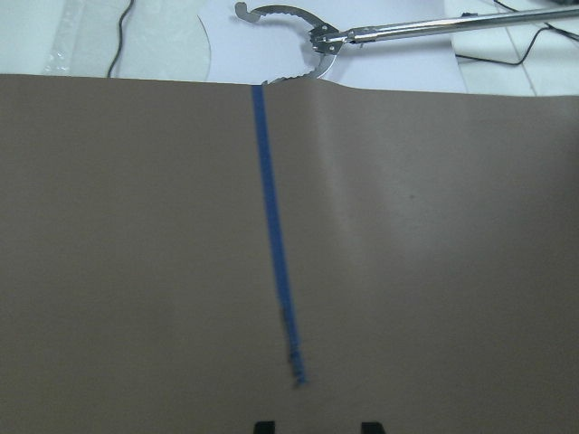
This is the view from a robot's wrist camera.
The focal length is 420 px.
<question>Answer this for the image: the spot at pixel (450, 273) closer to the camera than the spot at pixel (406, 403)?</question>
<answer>No.</answer>
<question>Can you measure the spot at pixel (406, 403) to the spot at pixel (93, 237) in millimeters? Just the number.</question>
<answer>246</answer>
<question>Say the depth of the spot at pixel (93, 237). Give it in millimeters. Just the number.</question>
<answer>298</answer>
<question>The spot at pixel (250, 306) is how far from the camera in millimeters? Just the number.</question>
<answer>295</answer>
